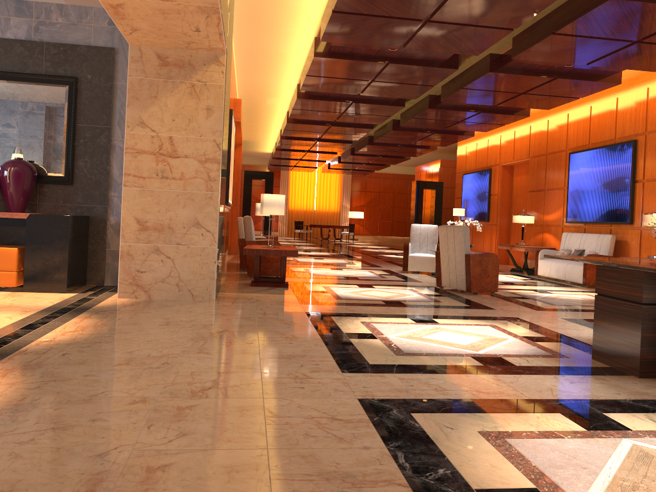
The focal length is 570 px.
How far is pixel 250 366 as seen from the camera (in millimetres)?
3579

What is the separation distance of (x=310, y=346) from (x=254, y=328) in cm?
76

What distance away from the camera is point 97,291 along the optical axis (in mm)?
6591

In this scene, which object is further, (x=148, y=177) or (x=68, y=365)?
(x=148, y=177)

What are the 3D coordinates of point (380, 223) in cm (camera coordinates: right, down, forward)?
(289, 3, 3137)

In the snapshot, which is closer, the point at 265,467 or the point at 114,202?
the point at 265,467

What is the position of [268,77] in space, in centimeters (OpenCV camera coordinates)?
(-137, -336, 1310)

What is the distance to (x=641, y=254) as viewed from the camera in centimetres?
949

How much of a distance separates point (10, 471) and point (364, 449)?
1324mm

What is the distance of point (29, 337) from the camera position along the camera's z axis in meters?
4.10

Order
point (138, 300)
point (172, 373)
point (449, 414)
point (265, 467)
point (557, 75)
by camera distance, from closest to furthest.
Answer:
point (265, 467), point (449, 414), point (172, 373), point (138, 300), point (557, 75)

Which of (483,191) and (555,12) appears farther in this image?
(483,191)

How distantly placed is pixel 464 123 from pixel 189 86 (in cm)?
803

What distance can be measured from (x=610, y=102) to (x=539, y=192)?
2874 millimetres

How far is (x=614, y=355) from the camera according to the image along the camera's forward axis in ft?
13.1

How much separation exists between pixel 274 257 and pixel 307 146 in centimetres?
968

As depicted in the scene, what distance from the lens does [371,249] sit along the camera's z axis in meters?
20.3

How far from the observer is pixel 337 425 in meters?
2.62

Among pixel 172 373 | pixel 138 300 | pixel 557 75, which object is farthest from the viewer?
pixel 557 75

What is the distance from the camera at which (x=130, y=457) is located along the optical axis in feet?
7.15

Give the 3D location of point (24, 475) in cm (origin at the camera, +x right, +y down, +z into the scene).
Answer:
(-106, 88, 199)

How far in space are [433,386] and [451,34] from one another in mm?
4916

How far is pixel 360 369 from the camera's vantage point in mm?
3643
